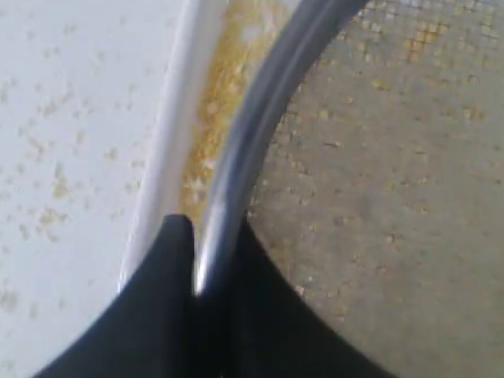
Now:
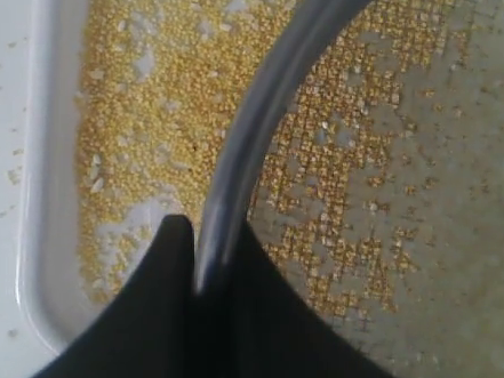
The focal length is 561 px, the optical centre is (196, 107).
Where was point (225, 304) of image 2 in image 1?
on the gripper
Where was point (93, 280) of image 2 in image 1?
hidden
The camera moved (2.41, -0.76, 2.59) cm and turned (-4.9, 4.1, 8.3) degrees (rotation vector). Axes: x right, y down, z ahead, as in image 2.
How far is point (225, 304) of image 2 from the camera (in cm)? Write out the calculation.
Same point in image 1: it moves with the camera, so can't triangulate
Estimated depth ≈ 8.8 cm
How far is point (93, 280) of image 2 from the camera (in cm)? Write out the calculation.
Same point in image 1: hidden, so can't triangulate
Estimated depth ≈ 19.1 cm
